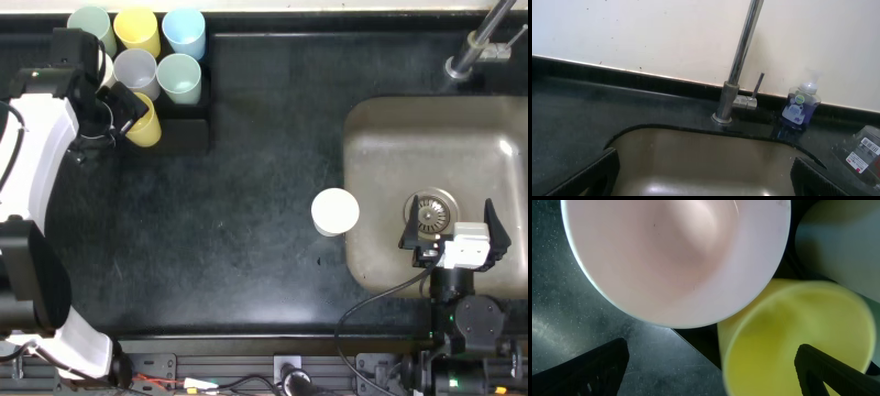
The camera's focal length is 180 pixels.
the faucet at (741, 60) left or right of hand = right
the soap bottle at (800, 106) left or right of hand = right
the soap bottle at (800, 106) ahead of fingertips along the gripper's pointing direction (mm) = 305
